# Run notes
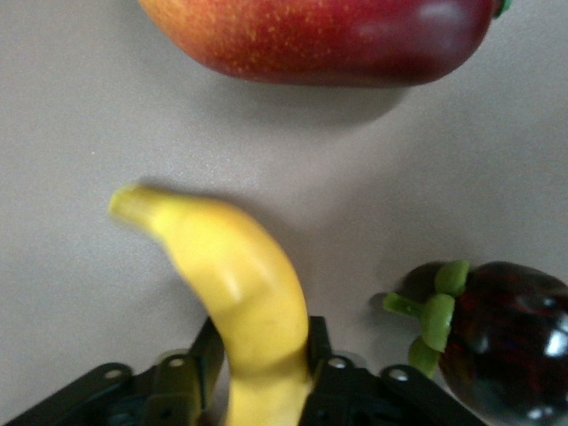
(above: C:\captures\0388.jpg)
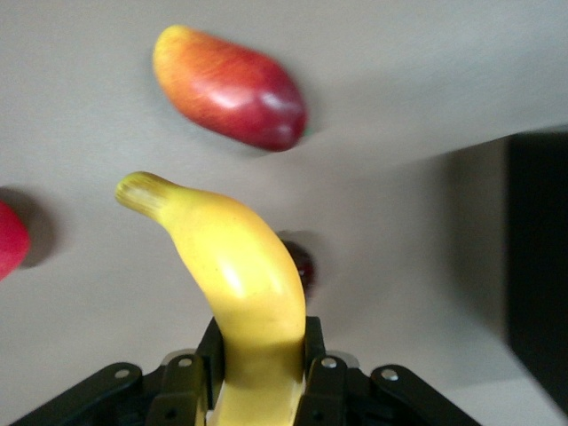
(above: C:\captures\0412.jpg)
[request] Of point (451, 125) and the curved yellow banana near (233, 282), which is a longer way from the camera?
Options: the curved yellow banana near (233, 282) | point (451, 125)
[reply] point (451, 125)
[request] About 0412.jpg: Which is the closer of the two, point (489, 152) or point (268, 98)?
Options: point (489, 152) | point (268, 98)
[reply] point (268, 98)
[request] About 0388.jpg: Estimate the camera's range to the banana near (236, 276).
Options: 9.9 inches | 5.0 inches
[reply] 5.0 inches
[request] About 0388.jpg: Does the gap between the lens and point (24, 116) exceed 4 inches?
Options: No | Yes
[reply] Yes
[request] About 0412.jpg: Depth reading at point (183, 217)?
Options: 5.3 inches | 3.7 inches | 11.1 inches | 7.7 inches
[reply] 5.3 inches
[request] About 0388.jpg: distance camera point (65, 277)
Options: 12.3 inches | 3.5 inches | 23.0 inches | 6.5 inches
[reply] 6.5 inches
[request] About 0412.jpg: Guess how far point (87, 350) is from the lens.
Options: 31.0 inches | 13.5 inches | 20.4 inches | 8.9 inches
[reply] 13.5 inches
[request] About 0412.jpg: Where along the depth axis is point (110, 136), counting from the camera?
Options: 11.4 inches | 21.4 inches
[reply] 11.4 inches
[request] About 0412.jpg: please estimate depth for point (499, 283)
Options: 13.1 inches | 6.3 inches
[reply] 13.1 inches
